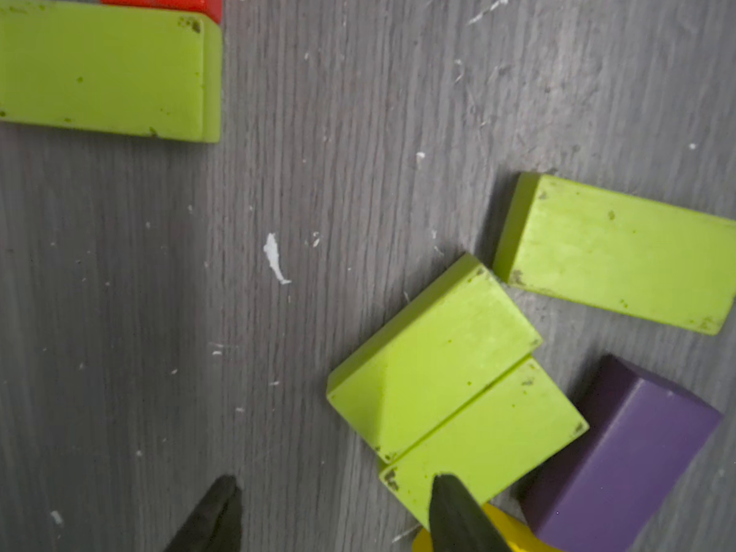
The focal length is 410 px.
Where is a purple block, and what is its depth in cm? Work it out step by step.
Location: (598, 491)
Opposite edges: (568, 551), (667, 380)
Apparent size = √((667 − 568)² + (551 − 380)²) = 198 px
Actual size ≈ 6.1 cm
Distance = focal length × actual size ÷ apparent size = 410 × 6.1 ÷ 198 = 12.6 cm
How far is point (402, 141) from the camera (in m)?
0.122
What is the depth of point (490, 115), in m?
0.119
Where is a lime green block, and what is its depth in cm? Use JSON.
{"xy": [88, 67], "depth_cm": 10.7}
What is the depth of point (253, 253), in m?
0.132
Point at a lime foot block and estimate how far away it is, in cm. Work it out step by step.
Location: (460, 335)
Opposite edges: (355, 429), (507, 295)
Apparent size = √((507 − 355)² + (429 − 295)²) = 203 px
Actual size ≈ 5.9 cm
Distance = focal length × actual size ÷ apparent size = 410 × 5.9 ÷ 203 = 11.9 cm
